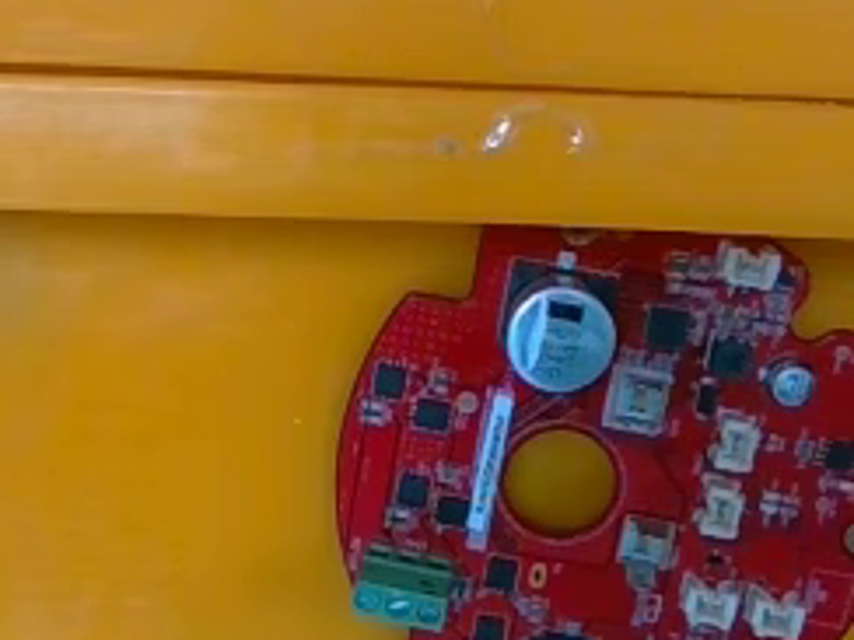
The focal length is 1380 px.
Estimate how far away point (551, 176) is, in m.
0.156
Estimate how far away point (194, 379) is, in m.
0.229
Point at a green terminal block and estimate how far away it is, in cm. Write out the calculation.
Position in the image: (386, 585)
Edge pixels: (359, 580), (448, 600)
Size in pixels = sqrt((448 - 359)^2 + (600 - 580)^2) = 91 px
Physical size ≈ 1.5 cm
Distance = focal length * physical size / size in pixels = 1380 * 1.5 / 91 = 22.7 cm
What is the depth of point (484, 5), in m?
0.150
